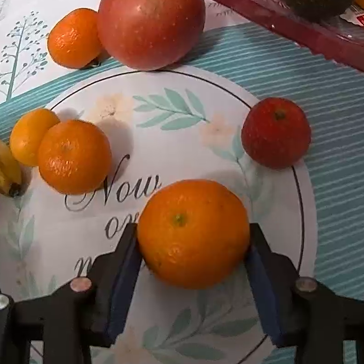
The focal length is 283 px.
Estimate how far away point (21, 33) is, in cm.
23.5
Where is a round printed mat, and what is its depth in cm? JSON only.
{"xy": [191, 96], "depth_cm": 16.4}
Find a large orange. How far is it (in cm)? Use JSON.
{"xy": [193, 233], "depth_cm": 9.6}
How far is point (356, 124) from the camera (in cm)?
13.9
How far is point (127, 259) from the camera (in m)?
0.093
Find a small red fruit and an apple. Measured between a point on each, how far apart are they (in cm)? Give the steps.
Small red fruit: pixel (276, 139), depth ≈ 11.9 cm
Apple: pixel (151, 19), depth ≈ 13.3 cm
Gap in the image plane ≈ 8.6 cm
Depth gap = 13.3 - 11.9 = 1.4 cm
Distance = √(gap in the image plane² + depth gap²) = √(8.6² + 1.4²) = 8.7 cm
